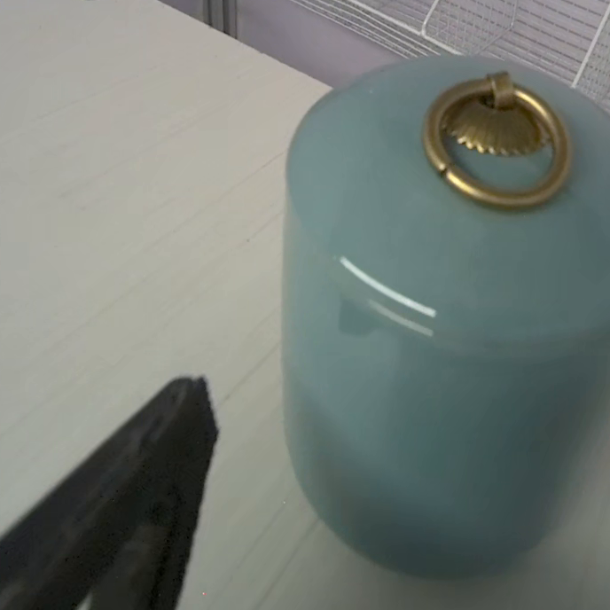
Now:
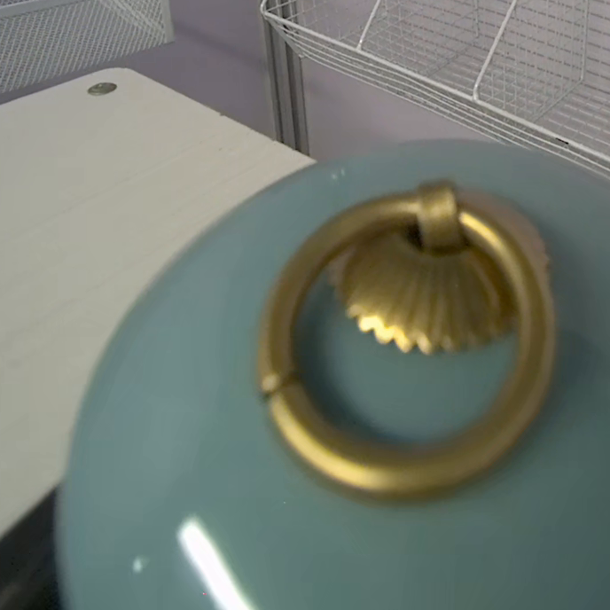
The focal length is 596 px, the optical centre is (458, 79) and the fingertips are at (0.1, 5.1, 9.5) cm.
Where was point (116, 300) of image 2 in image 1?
[159, 162]
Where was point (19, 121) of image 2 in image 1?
[12, 19]
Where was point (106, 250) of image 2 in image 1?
[131, 132]
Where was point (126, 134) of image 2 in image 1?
[122, 37]
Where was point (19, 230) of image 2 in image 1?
[43, 112]
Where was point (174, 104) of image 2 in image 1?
[163, 13]
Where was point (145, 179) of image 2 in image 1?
[150, 78]
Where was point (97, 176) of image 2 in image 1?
[104, 73]
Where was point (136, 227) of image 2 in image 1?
[153, 116]
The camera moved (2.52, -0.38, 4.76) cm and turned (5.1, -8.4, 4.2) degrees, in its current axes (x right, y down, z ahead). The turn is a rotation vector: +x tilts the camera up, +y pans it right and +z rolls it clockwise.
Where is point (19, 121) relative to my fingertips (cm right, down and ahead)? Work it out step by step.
Match in image 1: (12, 19)
Lens distortion: small
With the camera's turn undone = (12, 19) rotated by (-5.1, 8.4, -4.2) degrees = (136, 102)
Parallax in x = 136 - 19 = 117 px
Pixels from centre = 136 - 458 = -322 px
Depth = (focal length * move right - pixels from centre * move ahead) / parallax = (596 * 2.52 - (-322) * 4.76) / 117 = (1501.92 - (-1532.72)) / 117 = 3034.64 / 117 = 25.9 cm
Right of the camera: about -19.2 cm
Down from the camera: about 1.7 cm
From the fingertips = (right, down, depth) - fingertips = (-19.2, 1.7, 25.9) - (0.1, 5.1, 9.5) = (-19.3, -3.4, 16.4) cm
Is that point where the fingertips would close? no
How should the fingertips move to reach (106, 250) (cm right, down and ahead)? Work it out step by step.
Match in image 1: (131, 132)
Lens distortion: small
With the camera's turn undone = (131, 132) rotated by (-5.1, 8.4, -4.2) degrees = (240, 200)
Parallax in x = 240 - 106 = 134 px
Pixels from centre = 240 - 458 = -218 px
Depth = (focal length * move right - pixels from centre * move ahead) / parallax = (596 * 2.52 - (-218) * 4.76) / 134 = (1501.92 - (-1037.68)) / 134 = 2539.6 / 134 = 19.0 cm
Right of the camera: about -11.3 cm
Down from the camera: about 5.1 cm
From the fingertips = (right, down, depth) - fingertips = (-11.3, 5.1, 19.0) - (0.1, 5.1, 9.5) = (-11.4, 0.0, 9.5) cm
Is that point where the fingertips would close? no
